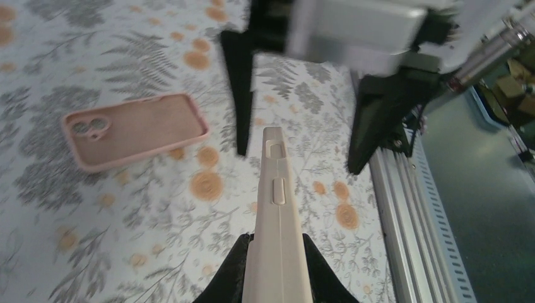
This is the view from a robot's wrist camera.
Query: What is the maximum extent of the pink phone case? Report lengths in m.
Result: around 0.152 m
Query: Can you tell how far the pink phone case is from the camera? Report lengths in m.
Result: It's 0.315 m away.
